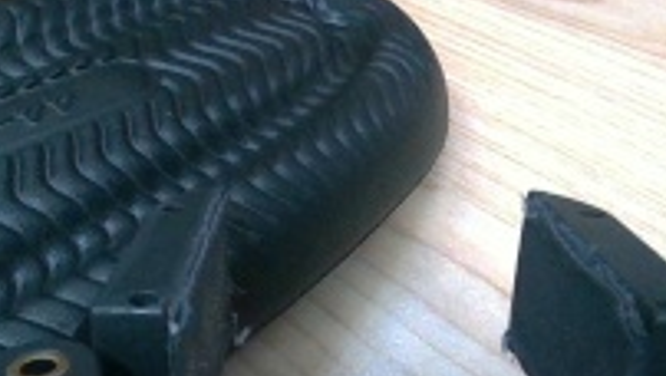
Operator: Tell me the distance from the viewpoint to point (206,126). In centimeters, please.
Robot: About 12.7 cm.
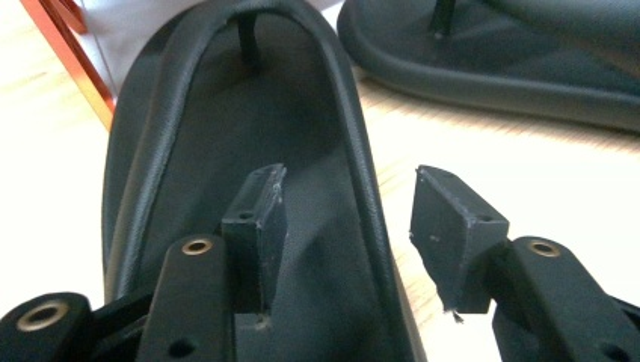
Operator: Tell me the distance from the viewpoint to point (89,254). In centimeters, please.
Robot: About 15.4 cm.
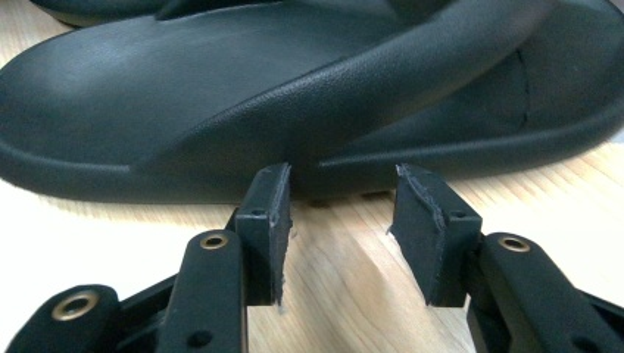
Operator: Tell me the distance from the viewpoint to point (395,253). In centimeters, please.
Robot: About 12.5 cm.
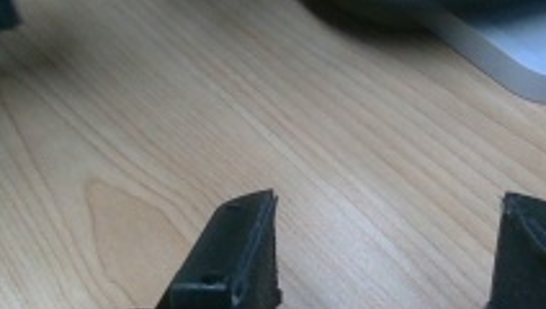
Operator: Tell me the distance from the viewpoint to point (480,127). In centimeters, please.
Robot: About 18.8 cm.
